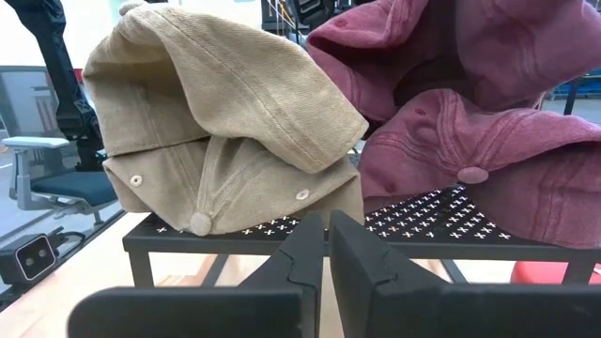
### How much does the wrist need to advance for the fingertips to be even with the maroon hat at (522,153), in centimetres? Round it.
9 cm

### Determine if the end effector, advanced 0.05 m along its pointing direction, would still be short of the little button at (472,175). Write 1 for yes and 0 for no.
1

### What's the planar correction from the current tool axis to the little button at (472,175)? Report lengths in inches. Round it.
right: 5 in and down: 1 in

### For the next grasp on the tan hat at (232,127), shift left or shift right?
left

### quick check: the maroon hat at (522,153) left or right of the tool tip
right

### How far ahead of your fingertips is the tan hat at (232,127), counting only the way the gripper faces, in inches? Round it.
4 in

